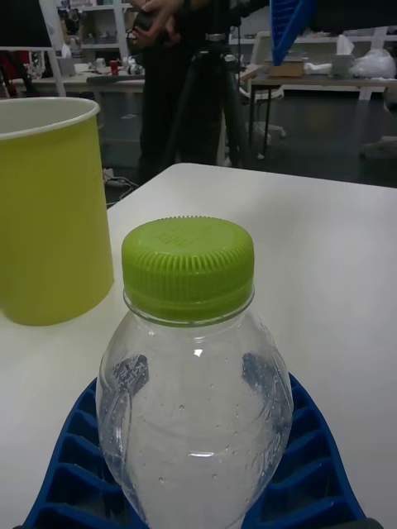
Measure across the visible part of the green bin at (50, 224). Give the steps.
Real span ≈ 28.6 cm
Edges: (57, 97), (57, 323)
Span in the image = 323 - 97 = 226 px
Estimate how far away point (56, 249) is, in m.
0.351
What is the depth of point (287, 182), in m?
0.751
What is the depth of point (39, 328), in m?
0.401
